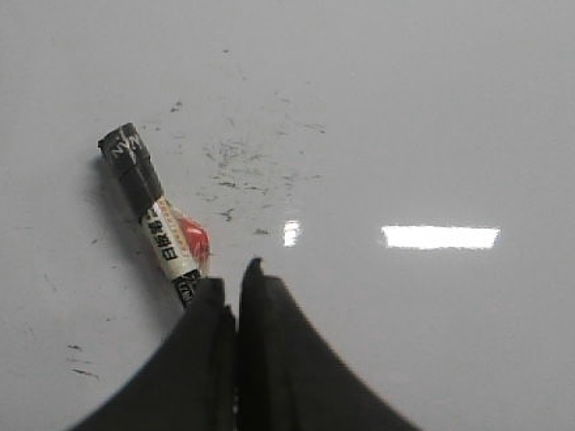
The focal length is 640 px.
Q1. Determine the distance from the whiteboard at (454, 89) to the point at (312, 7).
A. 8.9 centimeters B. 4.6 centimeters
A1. A.

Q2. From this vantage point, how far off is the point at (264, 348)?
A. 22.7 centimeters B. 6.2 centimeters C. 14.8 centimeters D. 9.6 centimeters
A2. D.

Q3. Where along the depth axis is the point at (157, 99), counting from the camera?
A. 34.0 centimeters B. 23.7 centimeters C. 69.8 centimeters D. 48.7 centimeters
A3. A.

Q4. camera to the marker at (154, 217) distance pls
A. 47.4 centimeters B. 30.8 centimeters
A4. B.

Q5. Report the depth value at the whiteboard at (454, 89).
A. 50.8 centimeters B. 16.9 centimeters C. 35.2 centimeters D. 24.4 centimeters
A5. C.

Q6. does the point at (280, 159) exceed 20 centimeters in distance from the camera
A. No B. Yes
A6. B.

